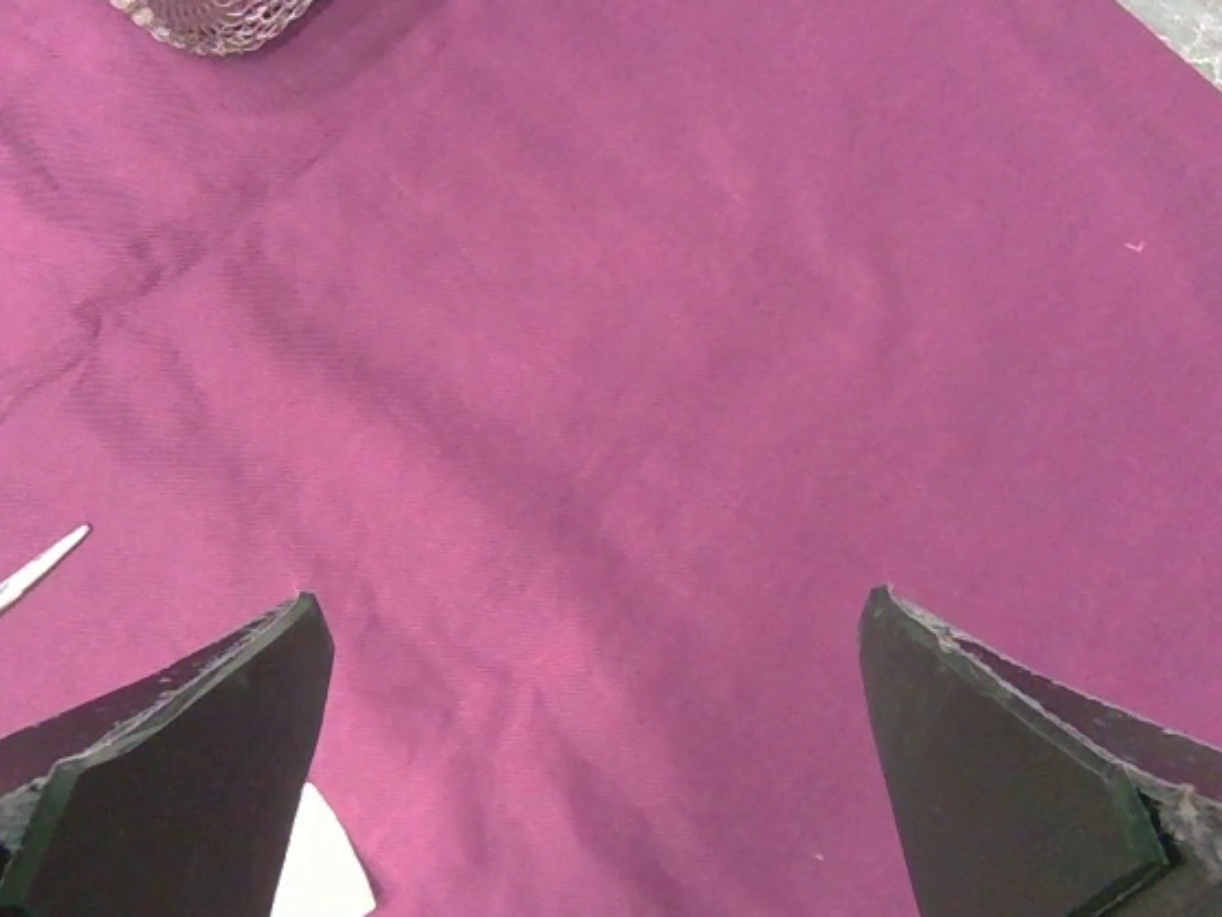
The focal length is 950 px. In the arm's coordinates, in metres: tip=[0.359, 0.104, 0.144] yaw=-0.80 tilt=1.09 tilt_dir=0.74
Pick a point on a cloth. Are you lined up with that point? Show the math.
Cloth: pixel (583, 322)
Spot straight below the gripper: (578, 656)
Offset right in the picture ~ 0.002 m
Offset up in the picture ~ 0.103 m
Picture right, in the arm's axes = (cos(yaw), sin(yaw)) = (cos(-0.80), sin(-0.80)) = (0.697, -0.717)
Picture up, in the arm's axes = (-sin(yaw), cos(yaw)) = (0.717, 0.697)
Move = offset right * picture right + offset up * picture up = 0.002 * (0.697, -0.717) + 0.103 * (0.717, 0.697) = (0.075, 0.070) m
Goal = tip + move = (0.359, 0.104) + (0.075, 0.070) = (0.434, 0.174) m
Distance to move = sqrt(0.075**2 + 0.070**2) = 0.103 m
Lined up (within 0.02 m)? 0.103 >= 0.02, so no
